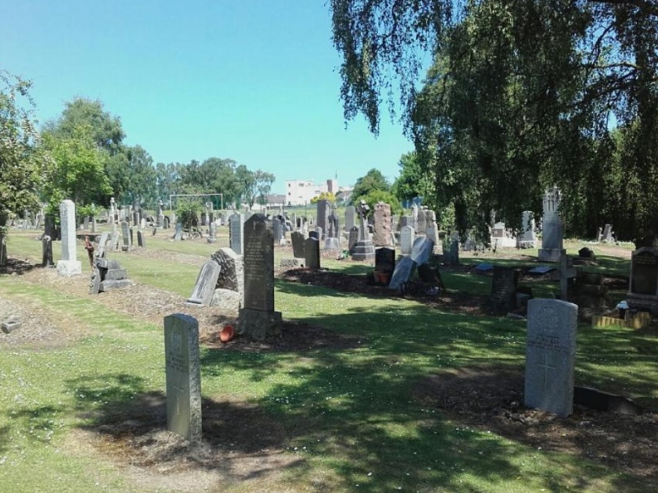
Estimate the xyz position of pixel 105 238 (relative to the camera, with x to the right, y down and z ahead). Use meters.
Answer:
(-7.42, -0.26, 18.01)

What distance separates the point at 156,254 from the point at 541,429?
987 inches

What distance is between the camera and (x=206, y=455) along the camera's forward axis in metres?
5.40

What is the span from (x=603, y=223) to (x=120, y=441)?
15868mm

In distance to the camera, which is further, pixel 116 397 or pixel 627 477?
pixel 116 397

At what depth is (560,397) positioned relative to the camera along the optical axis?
646cm

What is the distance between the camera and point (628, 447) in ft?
18.2

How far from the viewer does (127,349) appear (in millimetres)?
9847

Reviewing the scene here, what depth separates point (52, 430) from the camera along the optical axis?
595cm

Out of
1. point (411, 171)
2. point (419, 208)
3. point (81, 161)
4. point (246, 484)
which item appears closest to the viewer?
point (246, 484)

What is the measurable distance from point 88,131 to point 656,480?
54150mm

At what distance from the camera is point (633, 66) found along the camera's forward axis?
11.2 m

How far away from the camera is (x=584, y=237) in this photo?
34.8 metres

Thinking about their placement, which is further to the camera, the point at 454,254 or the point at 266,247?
the point at 454,254

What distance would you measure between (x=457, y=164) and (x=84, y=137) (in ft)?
125

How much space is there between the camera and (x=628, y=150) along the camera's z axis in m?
12.7

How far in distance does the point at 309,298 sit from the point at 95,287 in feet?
20.9

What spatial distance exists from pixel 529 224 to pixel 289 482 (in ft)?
97.3

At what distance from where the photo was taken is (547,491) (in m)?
4.56

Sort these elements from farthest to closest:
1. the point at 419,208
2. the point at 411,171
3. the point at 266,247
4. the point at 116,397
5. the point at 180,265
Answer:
the point at 411,171 → the point at 419,208 → the point at 180,265 → the point at 266,247 → the point at 116,397

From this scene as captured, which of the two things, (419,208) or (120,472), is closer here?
(120,472)

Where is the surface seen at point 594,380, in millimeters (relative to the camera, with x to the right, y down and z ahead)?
(3665, 1864, 7742)

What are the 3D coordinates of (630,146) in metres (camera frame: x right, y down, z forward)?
(6.75, -2.25, 12.65)
